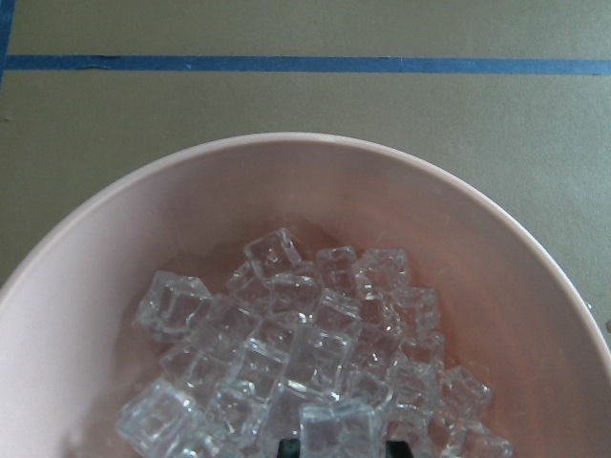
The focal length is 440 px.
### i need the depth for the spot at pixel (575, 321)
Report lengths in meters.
0.140 m

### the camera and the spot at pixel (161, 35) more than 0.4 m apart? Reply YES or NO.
NO

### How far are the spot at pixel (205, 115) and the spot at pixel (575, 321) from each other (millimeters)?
207 mm

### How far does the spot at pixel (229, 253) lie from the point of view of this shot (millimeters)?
200 mm

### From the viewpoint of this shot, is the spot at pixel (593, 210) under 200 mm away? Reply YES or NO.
NO

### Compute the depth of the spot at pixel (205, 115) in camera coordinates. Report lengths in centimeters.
25.5 cm

